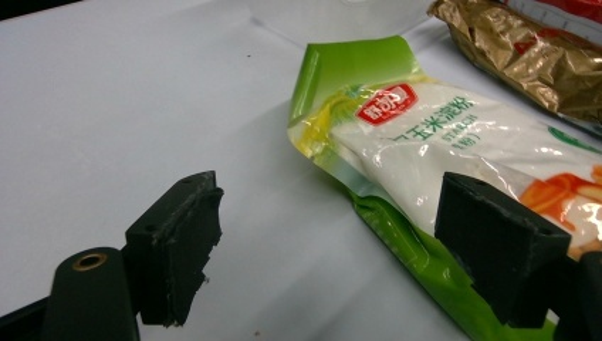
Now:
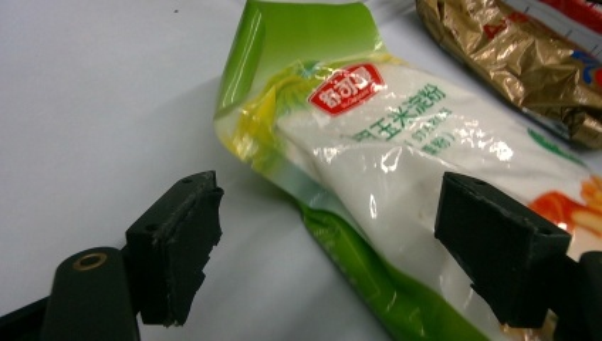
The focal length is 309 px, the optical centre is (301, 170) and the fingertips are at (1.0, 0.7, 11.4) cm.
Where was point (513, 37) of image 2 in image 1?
[543, 51]
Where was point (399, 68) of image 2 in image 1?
[431, 86]
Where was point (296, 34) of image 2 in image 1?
[344, 65]
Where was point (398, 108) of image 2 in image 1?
[430, 117]
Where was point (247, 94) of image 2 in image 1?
[310, 110]
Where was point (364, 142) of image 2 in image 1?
[401, 143]
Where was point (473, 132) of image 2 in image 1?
[496, 132]
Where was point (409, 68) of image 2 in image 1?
[441, 85]
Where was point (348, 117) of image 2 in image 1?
[388, 125]
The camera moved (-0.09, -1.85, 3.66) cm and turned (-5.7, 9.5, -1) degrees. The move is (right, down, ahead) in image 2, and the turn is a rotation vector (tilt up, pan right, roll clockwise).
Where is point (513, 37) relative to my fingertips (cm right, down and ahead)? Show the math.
In image 1: (543, 51)
Lens distortion: small
Corrected for the turn = (543, 51) rotated by (5.7, -9.5, 1) degrees = (479, 33)
Shift in x = 479 - 513 = -34 px
Pixels from centre = 479 - 301 = 178 px
Depth = (focal length · move right - pixels from centre · move ahead) / shift = (309 · (-0.09) - 178 · 3.66) / (-34) = (-27.81 - 651.48) / (-34) = -679.29 / (-34) = 20.0 cm
Right of the camera ≈ 13.9 cm
Down from the camera ≈ -8.7 cm
Offset = (right, down, depth) - fingertips = (13.9, -8.7, 20.0) - (1.0, 0.7, 11.4) = (12.9, -9.4, 8.6) cm
Is that point where the fingertips would close? no
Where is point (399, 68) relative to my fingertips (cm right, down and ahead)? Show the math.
In image 1: (431, 86)
Lens distortion: small
Corrected for the turn = (431, 86) rotated by (5.7, -9.5, 1) degrees = (379, 59)
Shift in x = 379 - 399 = -20 px
Pixels from centre = 379 - 301 = 78 px
Depth = (focal length · move right - pixels from centre · move ahead) / shift = (309 · (-0.09) - 78 · 3.66) / (-20) = (-27.81 - 285.48) / (-20) = -313.29 / (-20) = 15.7 cm
Right of the camera = (x - centre x) · depth / focal length = (399 - 301) · 15.7 / 309 = 5.0 cm
Down from the camera = (y - centre y) · depth / focal length = (68 - 170) · 15.7 / 309 = -5.2 cm
Offset = (right, down, depth) - fingertips = (5.0, -5.2, 15.7) - (1.0, 0.7, 11.4) = (4.0, -5.9, 4.3) cm
Is that point where the fingertips would close? no
